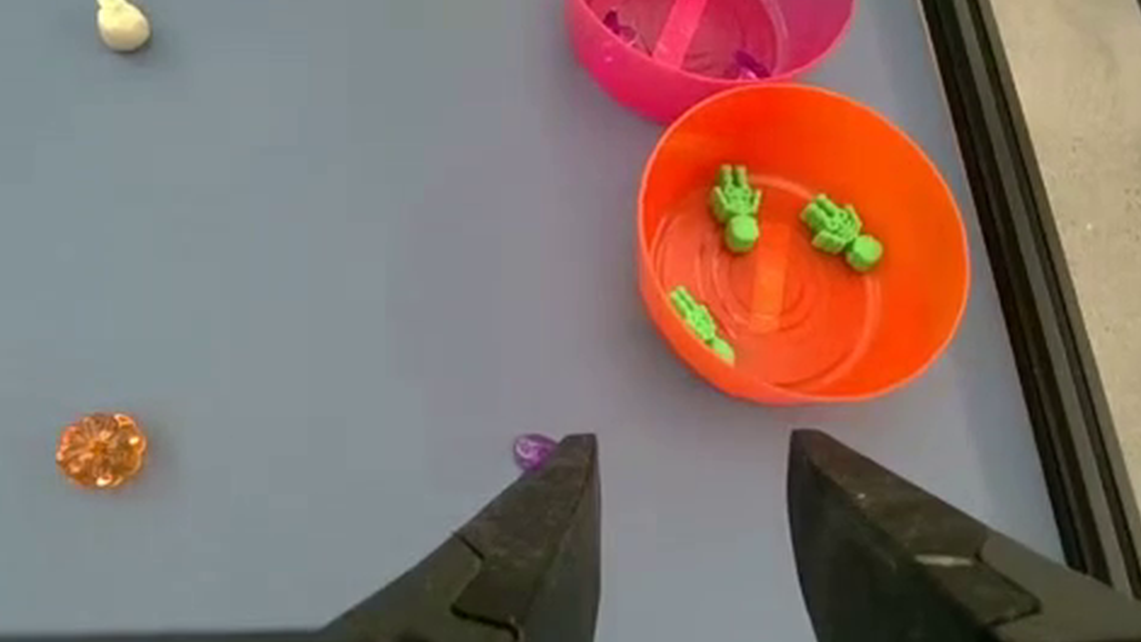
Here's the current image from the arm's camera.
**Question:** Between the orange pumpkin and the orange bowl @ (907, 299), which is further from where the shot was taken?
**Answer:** orange bowl

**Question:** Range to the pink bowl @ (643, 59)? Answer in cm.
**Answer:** 28.4

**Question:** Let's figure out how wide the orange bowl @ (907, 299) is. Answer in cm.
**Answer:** 11.4

